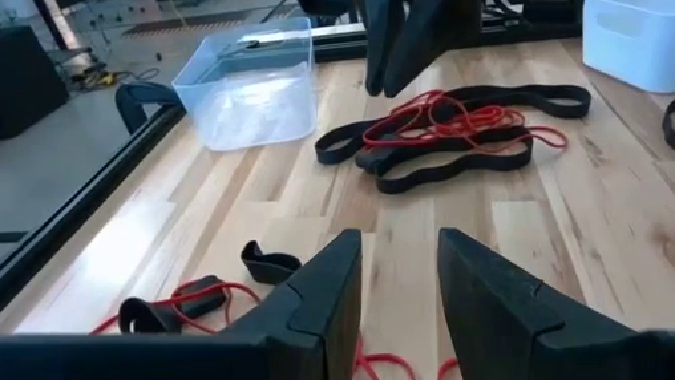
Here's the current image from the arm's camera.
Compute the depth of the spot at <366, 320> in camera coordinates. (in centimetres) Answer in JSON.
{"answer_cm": 26.6}
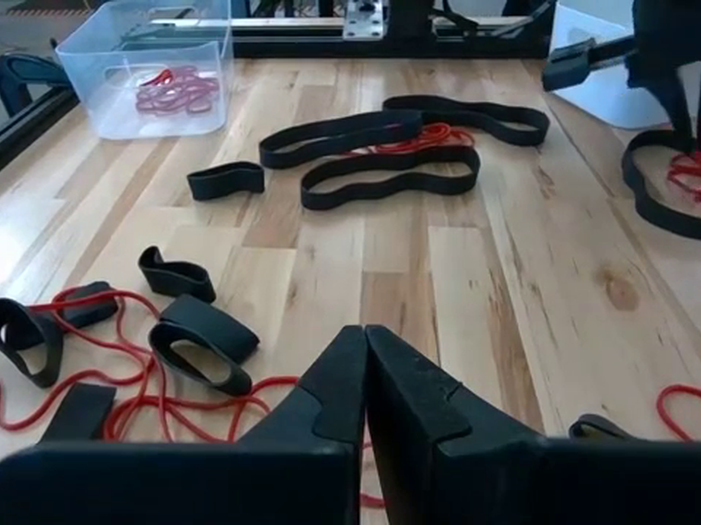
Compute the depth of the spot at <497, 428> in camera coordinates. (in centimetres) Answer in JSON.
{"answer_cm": 6.2}
